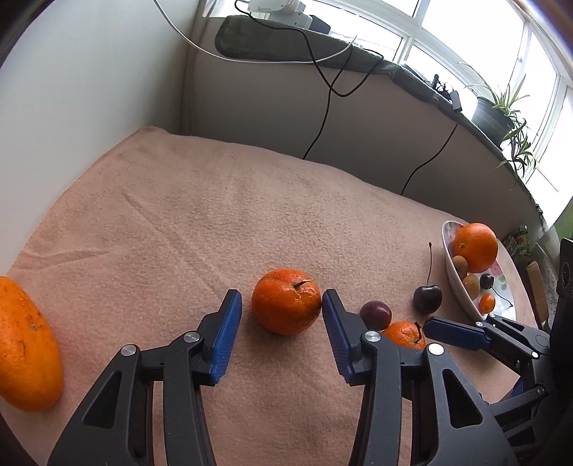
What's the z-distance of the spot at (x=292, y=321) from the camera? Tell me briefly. 0.111 meters or so.
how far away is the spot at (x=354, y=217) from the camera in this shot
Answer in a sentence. I'd estimate 0.223 meters.
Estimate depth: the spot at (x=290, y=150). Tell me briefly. Roughly 0.400 meters from the viewpoint.
